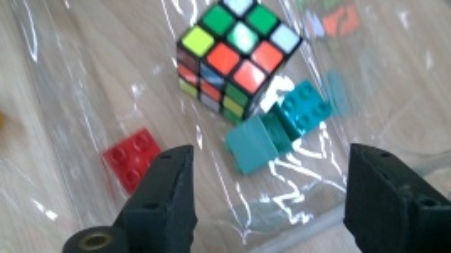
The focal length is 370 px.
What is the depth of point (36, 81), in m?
0.247
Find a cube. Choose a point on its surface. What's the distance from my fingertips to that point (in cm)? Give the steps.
Where the fingertips would meet: pixel (269, 168), depth ≈ 11.2 cm
Cube: pixel (238, 54), depth ≈ 21.5 cm
Forward = object depth - fingertip depth = 21.5 - 11.2 = 10.3 cm
Right of the fingertips ≈ -1.0 cm
Down from the fingertips ≈ -6.0 cm
Straight-line distance = √(forward² + right² + down²) = √(10.3² + (-1.0)² + (-6.0)²) = 12.0 cm
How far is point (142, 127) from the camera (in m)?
0.254
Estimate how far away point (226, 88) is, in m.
0.220
